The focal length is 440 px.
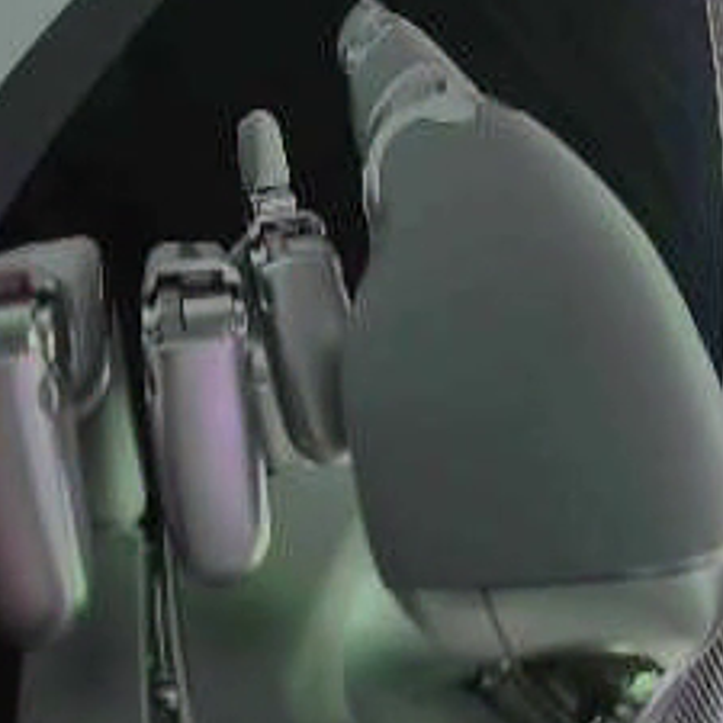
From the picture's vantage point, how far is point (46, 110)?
241 mm

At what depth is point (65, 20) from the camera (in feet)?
0.65

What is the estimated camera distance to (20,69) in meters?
0.19

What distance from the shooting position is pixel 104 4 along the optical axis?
8.93 inches

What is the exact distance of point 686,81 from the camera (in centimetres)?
118.6
